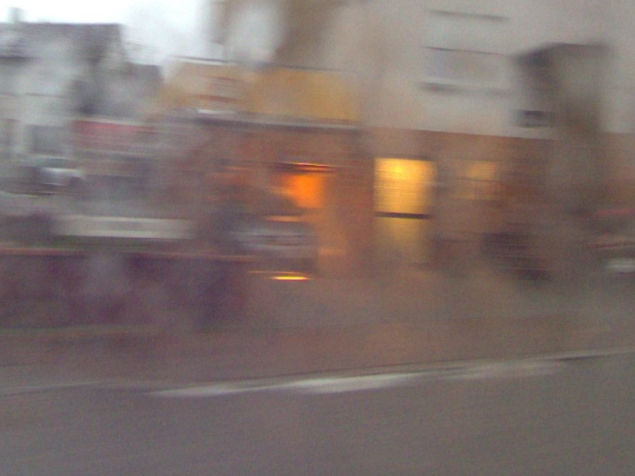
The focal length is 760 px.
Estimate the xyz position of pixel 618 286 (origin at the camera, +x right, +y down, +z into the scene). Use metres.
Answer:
(3.86, 0.57, 11.28)

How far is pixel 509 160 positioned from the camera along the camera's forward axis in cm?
1554

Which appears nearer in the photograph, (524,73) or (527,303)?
(527,303)

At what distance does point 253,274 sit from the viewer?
7.79m

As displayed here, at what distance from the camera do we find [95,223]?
255 inches

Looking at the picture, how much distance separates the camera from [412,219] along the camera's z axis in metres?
15.2

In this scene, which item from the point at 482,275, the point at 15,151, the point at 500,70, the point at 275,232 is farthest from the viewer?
the point at 500,70

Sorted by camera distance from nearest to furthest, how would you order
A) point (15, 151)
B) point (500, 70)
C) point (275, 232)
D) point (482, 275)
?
point (15, 151)
point (275, 232)
point (482, 275)
point (500, 70)

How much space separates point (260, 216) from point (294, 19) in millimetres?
7088

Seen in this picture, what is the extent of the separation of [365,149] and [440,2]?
3.12 m

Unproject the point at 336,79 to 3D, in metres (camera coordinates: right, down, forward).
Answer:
(0.34, -2.81, 14.32)

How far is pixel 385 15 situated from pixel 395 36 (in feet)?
1.36

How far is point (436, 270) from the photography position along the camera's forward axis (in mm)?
13637

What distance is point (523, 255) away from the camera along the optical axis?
45.2 feet

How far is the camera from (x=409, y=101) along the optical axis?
1485cm

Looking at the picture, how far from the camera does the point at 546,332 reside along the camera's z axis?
8.33 metres

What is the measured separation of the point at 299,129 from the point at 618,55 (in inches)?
220

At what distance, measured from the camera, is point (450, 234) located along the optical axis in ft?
47.7

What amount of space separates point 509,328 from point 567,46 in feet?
25.9

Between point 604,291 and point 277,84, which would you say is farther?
point 277,84

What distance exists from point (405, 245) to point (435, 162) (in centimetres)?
159

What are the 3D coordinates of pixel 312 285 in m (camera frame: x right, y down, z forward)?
(-0.10, 0.61, 10.58)

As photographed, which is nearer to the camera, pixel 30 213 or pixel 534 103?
pixel 30 213
